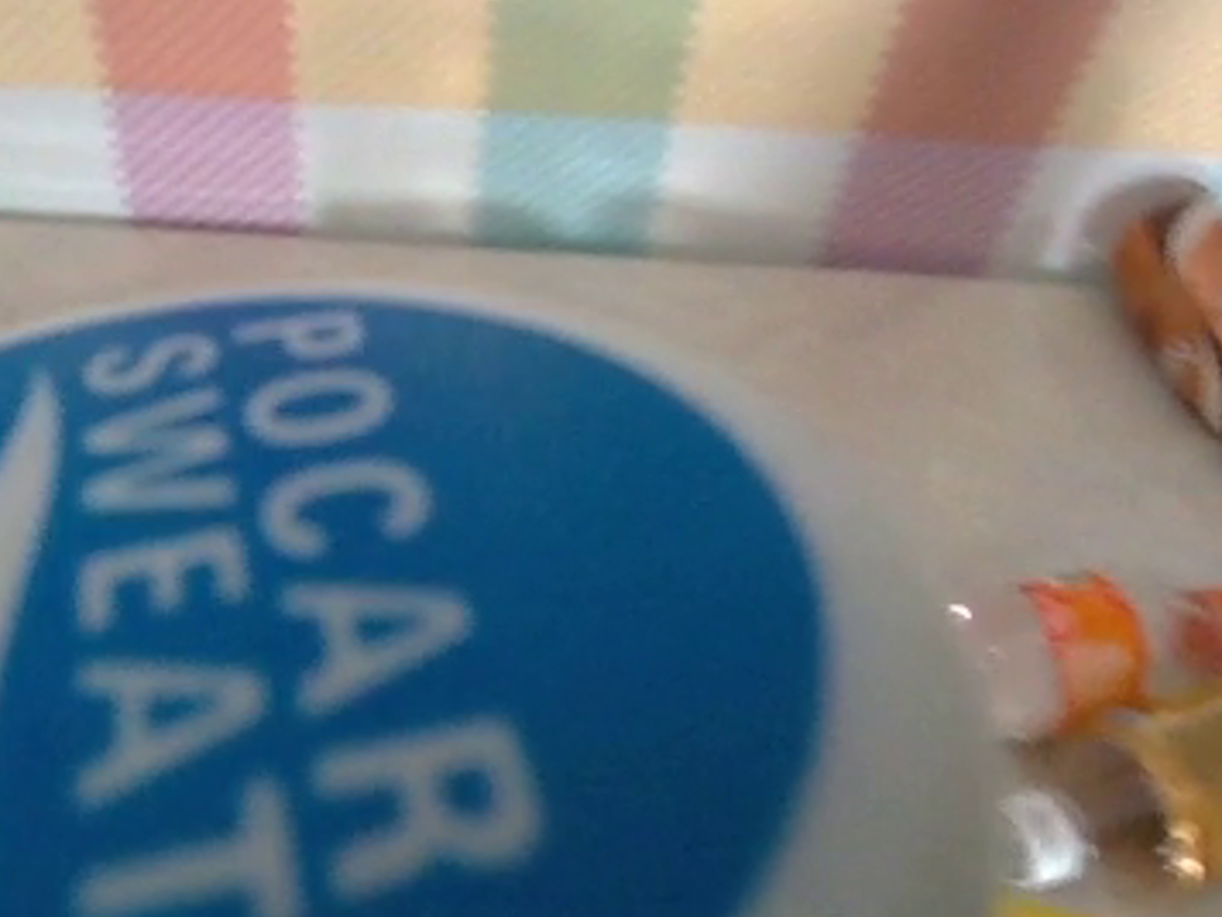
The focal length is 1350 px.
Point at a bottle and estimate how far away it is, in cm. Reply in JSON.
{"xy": [1069, 647], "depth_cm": 49.4}
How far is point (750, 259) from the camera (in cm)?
69.3
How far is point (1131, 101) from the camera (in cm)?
60.8
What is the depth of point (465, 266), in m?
0.675
